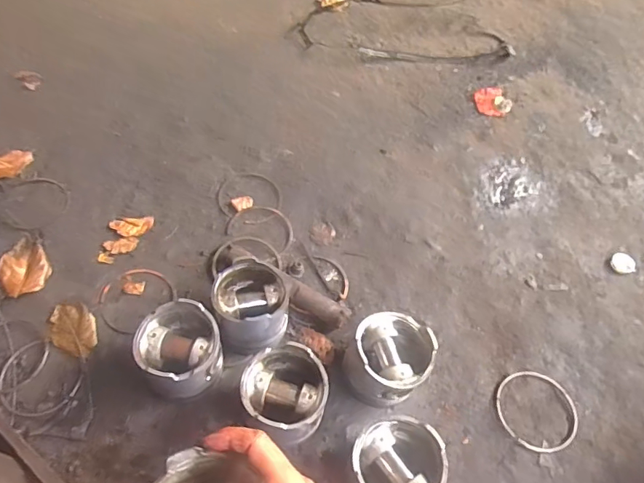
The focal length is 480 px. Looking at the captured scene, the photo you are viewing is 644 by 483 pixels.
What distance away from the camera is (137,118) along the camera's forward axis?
81.3cm

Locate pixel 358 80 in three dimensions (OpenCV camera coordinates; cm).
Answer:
(6.4, -30.0, 91.9)

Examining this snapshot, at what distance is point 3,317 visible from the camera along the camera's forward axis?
607 mm

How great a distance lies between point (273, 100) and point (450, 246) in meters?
0.403

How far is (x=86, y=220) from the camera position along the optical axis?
701mm

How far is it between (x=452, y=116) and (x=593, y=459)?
58.0 cm

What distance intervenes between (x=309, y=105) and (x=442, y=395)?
1.747 ft

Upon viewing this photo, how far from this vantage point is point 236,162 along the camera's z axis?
2.596 feet

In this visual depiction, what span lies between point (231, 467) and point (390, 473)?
0.189 m

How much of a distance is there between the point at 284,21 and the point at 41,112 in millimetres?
499

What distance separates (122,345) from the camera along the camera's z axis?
59.9 centimetres

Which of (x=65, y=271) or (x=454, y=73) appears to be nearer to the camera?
(x=65, y=271)

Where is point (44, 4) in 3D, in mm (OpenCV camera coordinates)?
(-562, -475, 959)

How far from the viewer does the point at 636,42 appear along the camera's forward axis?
3.525ft

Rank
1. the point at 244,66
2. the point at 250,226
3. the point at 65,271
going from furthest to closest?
the point at 244,66 > the point at 250,226 > the point at 65,271

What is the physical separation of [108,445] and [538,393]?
53.0 centimetres

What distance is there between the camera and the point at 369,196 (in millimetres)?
782

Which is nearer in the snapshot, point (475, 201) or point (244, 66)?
point (475, 201)

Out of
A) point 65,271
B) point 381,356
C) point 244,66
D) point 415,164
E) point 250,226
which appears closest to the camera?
point 381,356

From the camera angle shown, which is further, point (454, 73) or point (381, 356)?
point (454, 73)

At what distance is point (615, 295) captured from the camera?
716 mm

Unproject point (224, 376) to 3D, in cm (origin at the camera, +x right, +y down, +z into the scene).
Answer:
(-12.3, 16.8, 58.9)

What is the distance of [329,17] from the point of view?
101.1 cm
